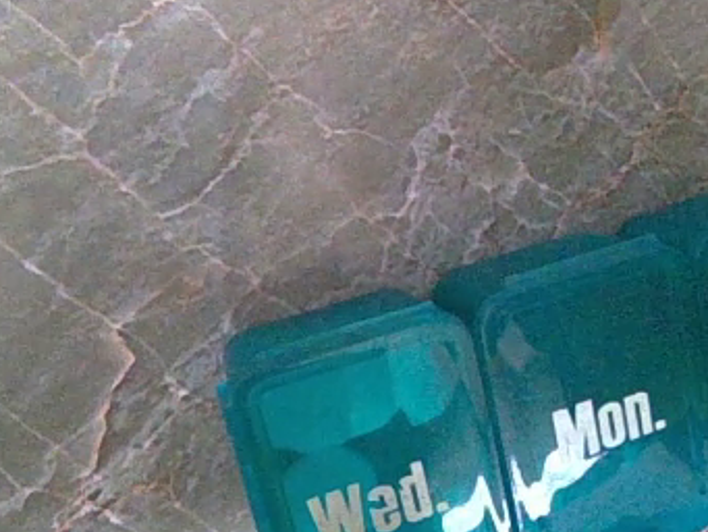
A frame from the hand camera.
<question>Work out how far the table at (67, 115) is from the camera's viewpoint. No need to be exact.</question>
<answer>10 cm</answer>
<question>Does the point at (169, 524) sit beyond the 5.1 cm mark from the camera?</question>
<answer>Yep</answer>
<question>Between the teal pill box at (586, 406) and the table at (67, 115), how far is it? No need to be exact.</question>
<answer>7 cm</answer>
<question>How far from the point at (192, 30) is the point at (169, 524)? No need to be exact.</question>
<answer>6 cm</answer>
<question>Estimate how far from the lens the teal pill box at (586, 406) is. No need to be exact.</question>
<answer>9 cm</answer>
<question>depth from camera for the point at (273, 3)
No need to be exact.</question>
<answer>10 cm</answer>
